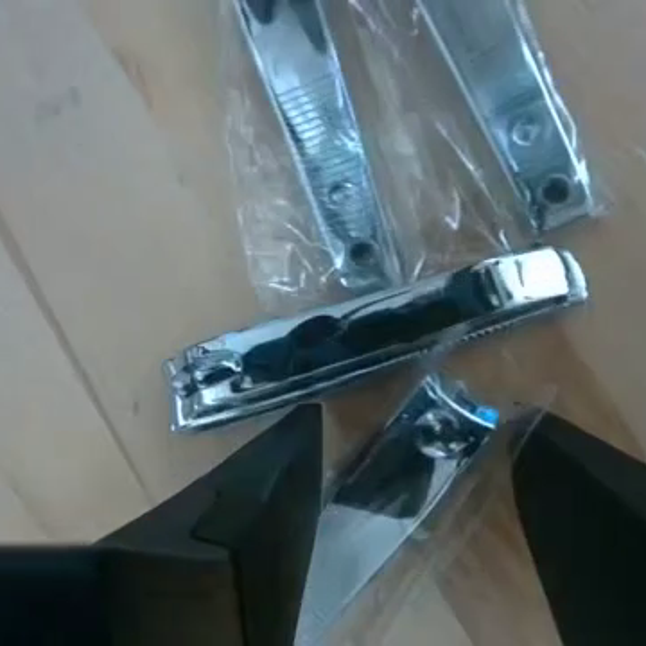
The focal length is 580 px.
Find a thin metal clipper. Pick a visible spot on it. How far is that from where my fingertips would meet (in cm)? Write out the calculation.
Where the fingertips would meet: pixel (427, 430), depth: about 11.0 cm
Thin metal clipper: pixel (268, 366), depth: about 10.1 cm
Forward = object depth - fingertip depth = 10.1 - 11.0 = -0.9 cm
Right of the fingertips: about -2.8 cm
Down from the fingertips: about -1.2 cm
Total distance = sqrt(forward^2 + right^2 + down^2) = sqrt((-0.9)^2 + (-2.8)^2 + (-1.2)^2) = 3.2 cm
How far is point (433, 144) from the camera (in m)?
0.103
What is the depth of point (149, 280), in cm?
11.3
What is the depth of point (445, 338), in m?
0.099
